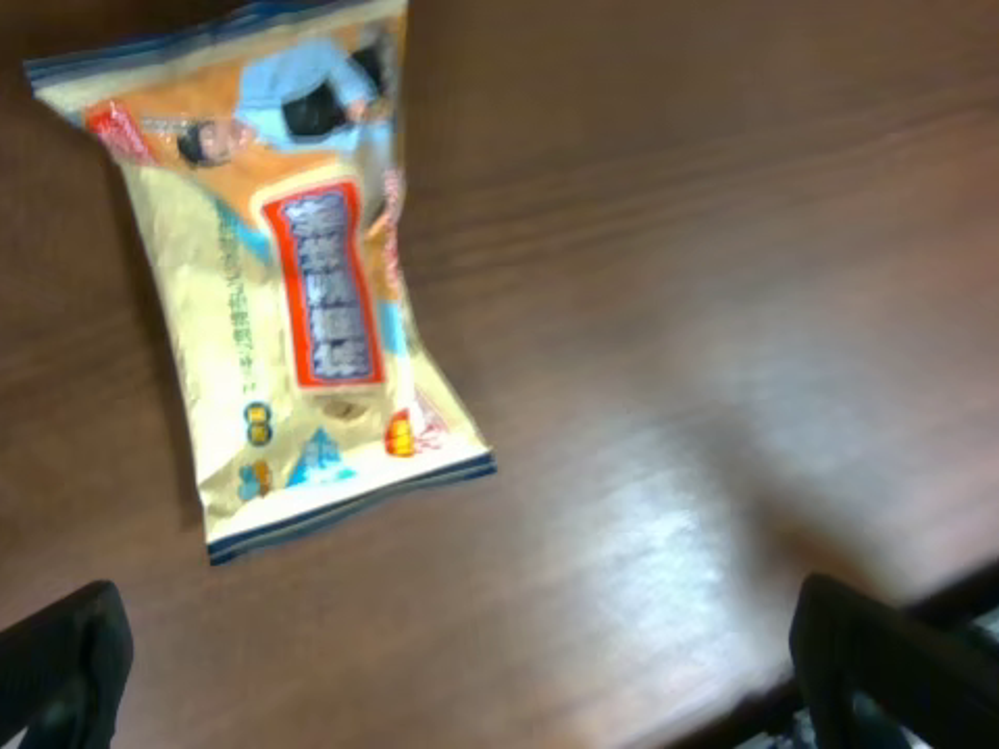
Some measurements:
- Estimate the distance from the fingertips to the snack packet. I need it in cm.
- around 23.3cm
